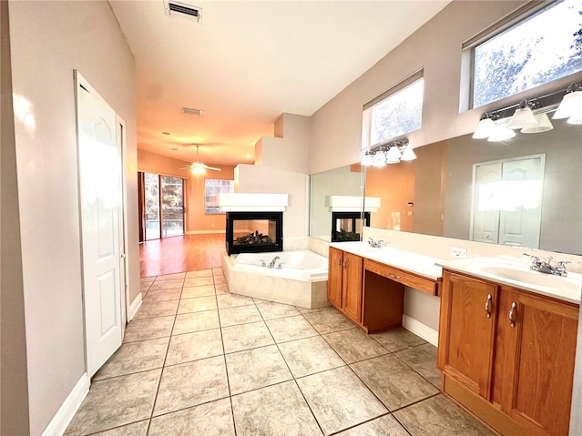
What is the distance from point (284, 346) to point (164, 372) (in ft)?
3.31

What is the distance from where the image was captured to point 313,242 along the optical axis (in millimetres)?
4424

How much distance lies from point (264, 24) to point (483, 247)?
275cm

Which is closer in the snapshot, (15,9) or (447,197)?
(15,9)

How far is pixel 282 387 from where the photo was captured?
170 centimetres

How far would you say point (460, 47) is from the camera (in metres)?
1.90

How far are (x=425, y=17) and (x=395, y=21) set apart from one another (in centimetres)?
26

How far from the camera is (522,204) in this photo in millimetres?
1592

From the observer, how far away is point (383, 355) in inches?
82.0

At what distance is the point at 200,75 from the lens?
314 centimetres

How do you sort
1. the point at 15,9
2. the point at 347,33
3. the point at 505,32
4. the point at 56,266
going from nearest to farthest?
1. the point at 15,9
2. the point at 56,266
3. the point at 505,32
4. the point at 347,33

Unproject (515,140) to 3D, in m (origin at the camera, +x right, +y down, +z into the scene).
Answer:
(1.56, -0.54, 1.62)

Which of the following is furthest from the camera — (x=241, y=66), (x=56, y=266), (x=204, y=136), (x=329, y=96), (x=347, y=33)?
(x=204, y=136)

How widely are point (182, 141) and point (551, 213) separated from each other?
7026mm

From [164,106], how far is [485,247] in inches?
194

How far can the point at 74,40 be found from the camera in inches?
60.2

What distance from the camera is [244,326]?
8.42ft

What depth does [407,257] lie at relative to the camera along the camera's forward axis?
7.47 feet

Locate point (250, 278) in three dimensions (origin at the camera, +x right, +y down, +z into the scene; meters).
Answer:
(-0.57, 0.87, 3.32)

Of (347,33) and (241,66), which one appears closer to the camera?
(347,33)

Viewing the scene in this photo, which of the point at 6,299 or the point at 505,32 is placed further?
the point at 505,32

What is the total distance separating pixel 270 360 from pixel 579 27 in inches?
121

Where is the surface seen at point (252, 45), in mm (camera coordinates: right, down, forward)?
(-415, -1884, 2552)
